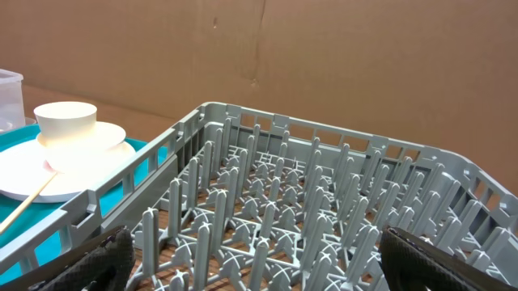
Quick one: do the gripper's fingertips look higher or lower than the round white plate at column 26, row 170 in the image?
lower
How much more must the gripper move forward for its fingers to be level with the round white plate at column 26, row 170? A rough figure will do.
9 in
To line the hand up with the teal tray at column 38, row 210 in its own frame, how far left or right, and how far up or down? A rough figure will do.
11 in left, 5 in down
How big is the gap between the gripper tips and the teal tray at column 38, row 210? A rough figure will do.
14 in
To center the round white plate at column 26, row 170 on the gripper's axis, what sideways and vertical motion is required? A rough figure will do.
12 in left, 4 in down
